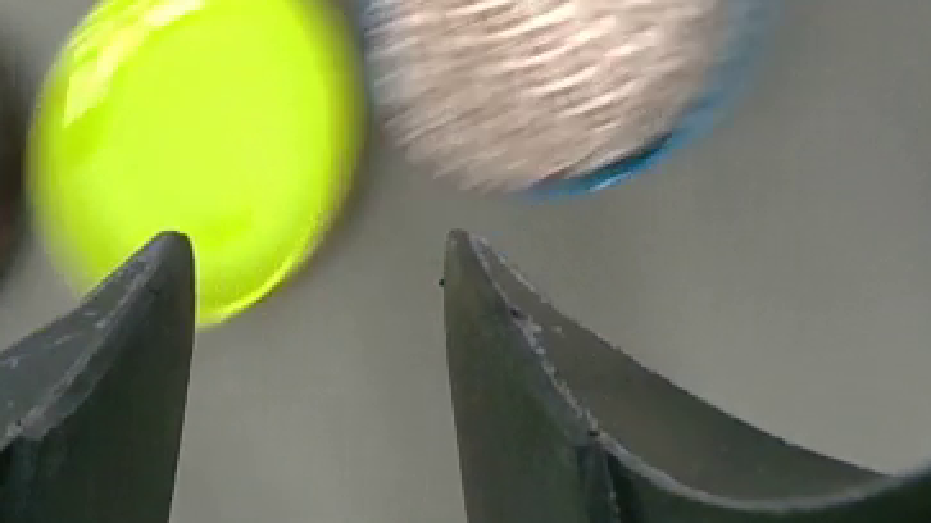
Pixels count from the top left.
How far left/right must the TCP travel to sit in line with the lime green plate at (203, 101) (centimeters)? 5.5 to the left
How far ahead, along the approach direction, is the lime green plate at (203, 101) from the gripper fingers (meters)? 0.201
